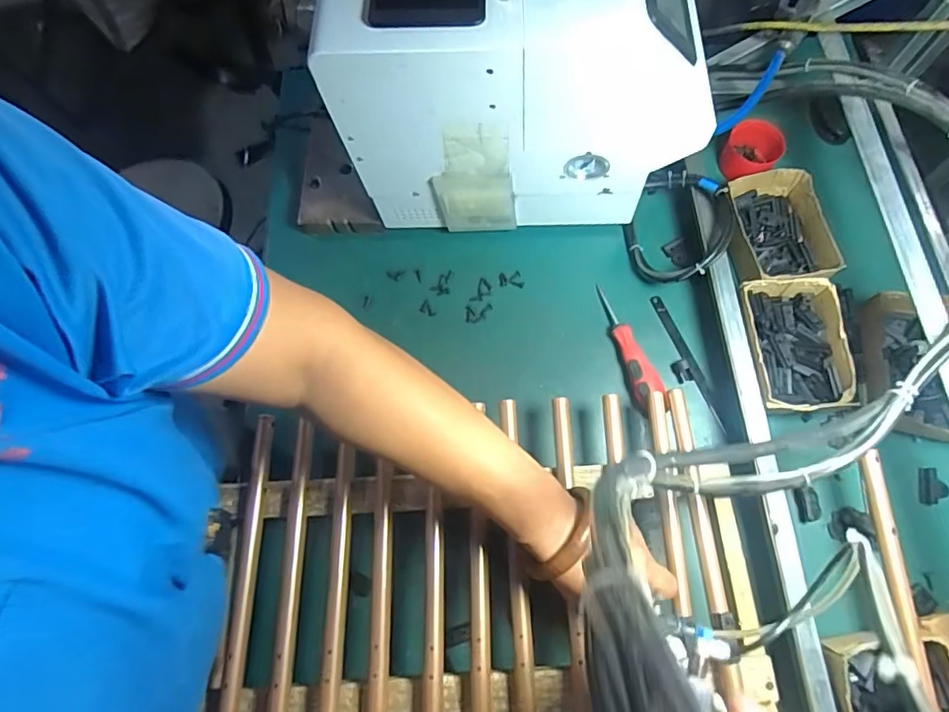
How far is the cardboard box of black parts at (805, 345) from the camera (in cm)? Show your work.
Opposite edges: (787, 279), (817, 412)
Physical size ≈ 14.7 cm
Apparent size = √((817 − 787)² + (412 − 279)²) = 136 px
Focal length ≈ 540 px
Depth = focal length × physical size ÷ apparent size = 540 × 14.7 ÷ 136 = 58.4 cm
